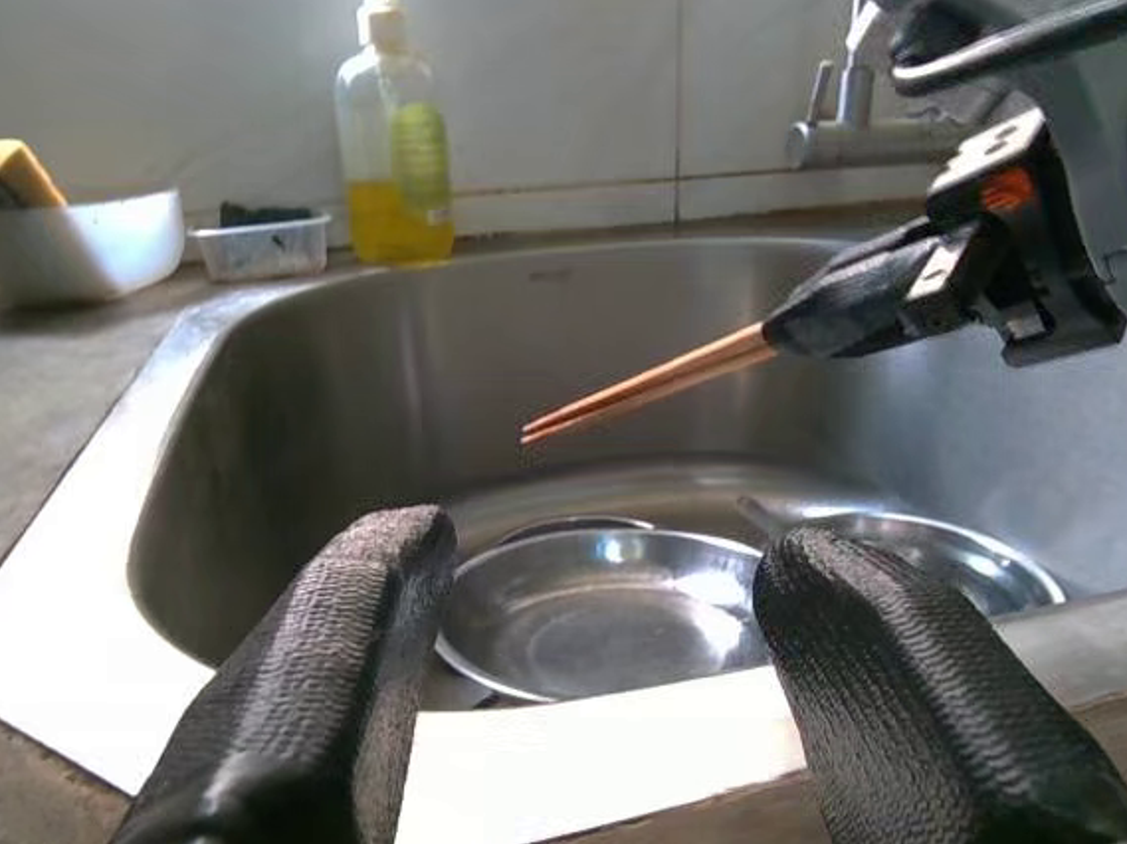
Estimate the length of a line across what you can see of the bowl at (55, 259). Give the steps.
Physical span ~ 5.2 cm
Endpoints: (52, 208), (59, 301)
Span in pixels = sqrt((59 - 52)**2 + (301 - 208)**2) = 93 px
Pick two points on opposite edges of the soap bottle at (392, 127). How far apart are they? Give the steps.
Physical span ~ 6.6 cm
Endpoints: (340, 134), (442, 122)
Span in pixels = sqrt((442 - 340)**2 + (134 - 122)**2) = 103 px
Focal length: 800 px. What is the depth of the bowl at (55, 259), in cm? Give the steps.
Depth = focal length * physical span / span in pixels = 800 * 5.2 / 93 = 44.7 cm
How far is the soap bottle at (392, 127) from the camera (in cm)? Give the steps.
Depth = focal length * physical span / span in pixels = 800 * 6.6 / 103 = 51.3 cm
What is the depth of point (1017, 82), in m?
0.178
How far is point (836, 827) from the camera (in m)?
0.085
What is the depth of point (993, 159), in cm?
21.1
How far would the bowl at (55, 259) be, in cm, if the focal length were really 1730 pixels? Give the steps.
Depth = focal length * physical span / span in pixels = 1730 * 5.2 / 93 = 96.7 cm
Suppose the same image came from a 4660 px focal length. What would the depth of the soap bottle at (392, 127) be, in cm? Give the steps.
Depth = focal length * physical span / span in pixels = 4660 * 6.6 / 103 = 298.6 cm
